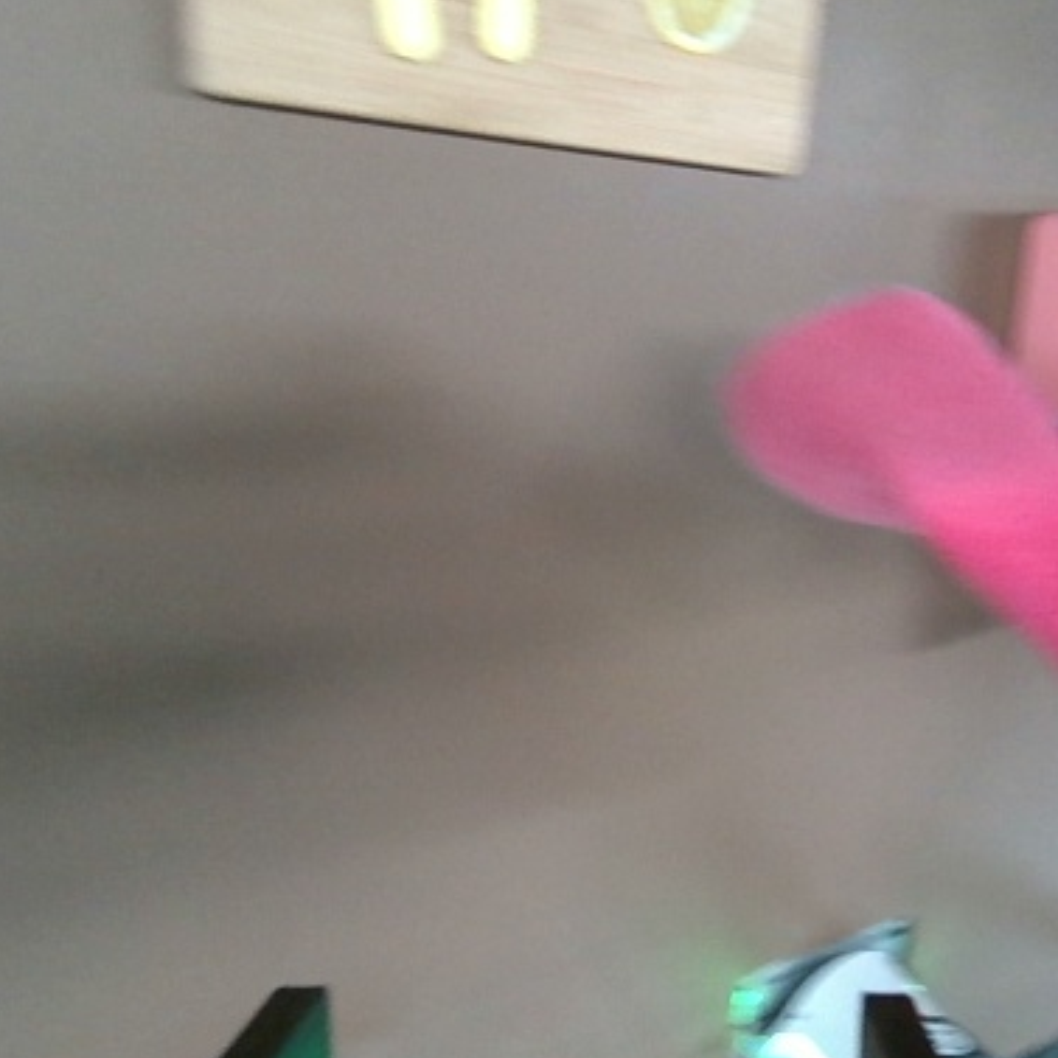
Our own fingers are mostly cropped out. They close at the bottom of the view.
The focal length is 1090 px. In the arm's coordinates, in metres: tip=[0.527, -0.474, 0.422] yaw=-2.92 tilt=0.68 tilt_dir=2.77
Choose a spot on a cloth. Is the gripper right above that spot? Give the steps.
Cloth: pixel (952, 478)
Spot straight below the gripper: (99, 421)
Offset right in the picture ≈ 0.227 m
Offset up in the picture ≈ 0.005 m (measured in the arm's xy plane; from this camera angle, the point appears below the landing spot)
Picture right, in the arm's axes = (cos(yaw), sin(yaw)) = (cos(-2.92), sin(-2.92)) = (-0.976, -0.220)
Picture up, in the arm's axes = (-sin(yaw), cos(yaw)) = (0.220, -0.976)
Move = offset right × picture right + offset up × picture up = 0.227 × (-0.976, -0.220) + 0.005 × (0.220, -0.976) = (-0.220, -0.055) m
Goal = tip + move = (0.527, -0.474) + (-0.220, -0.055) = (0.307, -0.529) m
Length of the move = √((-0.220)² + (-0.055)²) = 0.227 m
Lined up (within 0.02 m)? 0.227 ≥ 0.02, so no
